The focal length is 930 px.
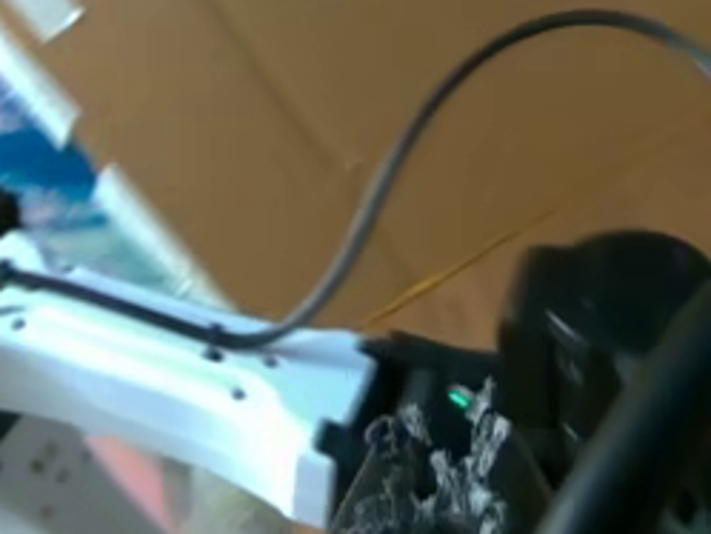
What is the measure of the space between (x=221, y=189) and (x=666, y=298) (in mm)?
796

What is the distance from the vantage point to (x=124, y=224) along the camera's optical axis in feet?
3.46

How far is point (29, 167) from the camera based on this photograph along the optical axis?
1.03m

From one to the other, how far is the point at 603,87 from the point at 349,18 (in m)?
0.30

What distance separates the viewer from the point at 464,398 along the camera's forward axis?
0.37m

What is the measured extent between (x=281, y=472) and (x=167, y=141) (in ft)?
2.33

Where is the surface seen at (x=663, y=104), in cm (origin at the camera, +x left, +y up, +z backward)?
(-35.6, 18.7, -103.0)

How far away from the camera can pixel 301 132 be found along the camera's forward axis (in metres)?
1.02

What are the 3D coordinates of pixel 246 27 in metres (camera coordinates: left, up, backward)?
(0.113, 0.254, -0.969)

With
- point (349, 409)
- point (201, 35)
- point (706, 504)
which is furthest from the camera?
point (201, 35)

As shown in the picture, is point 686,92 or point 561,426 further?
point 686,92

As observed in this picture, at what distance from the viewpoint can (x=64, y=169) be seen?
3.386 ft

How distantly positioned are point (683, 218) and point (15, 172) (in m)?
0.71

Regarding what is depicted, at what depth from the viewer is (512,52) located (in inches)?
39.17

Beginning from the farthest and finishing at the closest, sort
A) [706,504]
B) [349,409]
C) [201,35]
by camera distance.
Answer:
[201,35]
[349,409]
[706,504]

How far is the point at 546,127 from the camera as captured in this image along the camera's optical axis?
103.4cm

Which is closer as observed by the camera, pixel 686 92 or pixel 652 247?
pixel 652 247

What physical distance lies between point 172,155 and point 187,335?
66.8 centimetres

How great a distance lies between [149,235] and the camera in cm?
106.4

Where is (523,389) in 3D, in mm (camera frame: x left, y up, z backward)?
(-58, -41, -320)

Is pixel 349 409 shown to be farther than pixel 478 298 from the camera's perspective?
No

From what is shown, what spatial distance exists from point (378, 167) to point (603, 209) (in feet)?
0.84

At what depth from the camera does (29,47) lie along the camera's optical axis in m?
0.97
